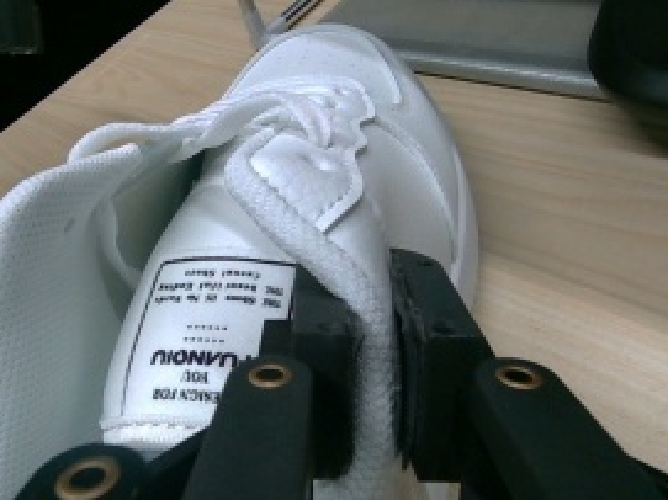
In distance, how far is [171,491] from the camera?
6.1cm

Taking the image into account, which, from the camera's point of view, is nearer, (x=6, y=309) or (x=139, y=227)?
(x=6, y=309)

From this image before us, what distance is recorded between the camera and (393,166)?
149 mm

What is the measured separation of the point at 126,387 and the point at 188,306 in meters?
0.017

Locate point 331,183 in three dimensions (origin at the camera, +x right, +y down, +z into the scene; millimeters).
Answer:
(-1, -14, 110)

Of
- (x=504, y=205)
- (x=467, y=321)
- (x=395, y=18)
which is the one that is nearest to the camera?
(x=467, y=321)

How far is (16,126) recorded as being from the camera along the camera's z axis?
42.2 cm

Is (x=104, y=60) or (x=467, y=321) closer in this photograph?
(x=467, y=321)

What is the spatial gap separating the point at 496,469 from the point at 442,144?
127 millimetres

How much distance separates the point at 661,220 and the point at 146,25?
0.441 metres

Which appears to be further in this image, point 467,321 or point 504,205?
point 504,205

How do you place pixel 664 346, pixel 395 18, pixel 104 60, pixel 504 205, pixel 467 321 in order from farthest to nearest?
1. pixel 104 60
2. pixel 395 18
3. pixel 504 205
4. pixel 664 346
5. pixel 467 321

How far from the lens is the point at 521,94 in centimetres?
25.5

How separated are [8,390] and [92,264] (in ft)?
0.083

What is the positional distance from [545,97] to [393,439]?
0.212 m

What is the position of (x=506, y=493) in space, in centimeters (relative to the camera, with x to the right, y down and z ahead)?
(2.0, 2.9, 6.3)

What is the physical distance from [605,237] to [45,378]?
0.589 feet

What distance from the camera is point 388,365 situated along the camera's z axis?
0.085 m

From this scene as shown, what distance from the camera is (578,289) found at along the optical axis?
7.17 inches

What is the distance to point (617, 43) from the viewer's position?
0.658ft

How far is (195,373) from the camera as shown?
8.9 centimetres

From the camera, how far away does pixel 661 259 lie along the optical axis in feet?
0.590

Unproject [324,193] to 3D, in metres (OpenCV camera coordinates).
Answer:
(-0.002, -0.011, 0.105)
